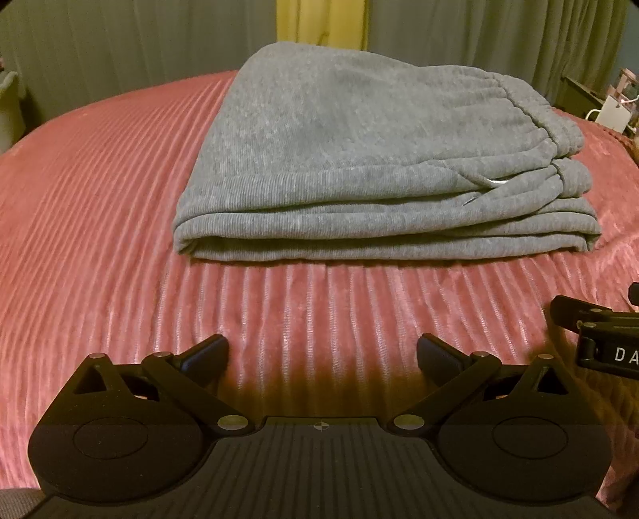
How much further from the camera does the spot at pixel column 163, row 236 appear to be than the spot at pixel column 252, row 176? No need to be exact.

4 cm

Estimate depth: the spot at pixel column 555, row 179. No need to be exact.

19 cm

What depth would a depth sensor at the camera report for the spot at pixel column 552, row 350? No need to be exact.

16 cm

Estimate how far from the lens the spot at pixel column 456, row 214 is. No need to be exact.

17 cm

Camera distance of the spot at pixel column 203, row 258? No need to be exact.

20 cm

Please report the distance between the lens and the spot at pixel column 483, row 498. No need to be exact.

4 cm

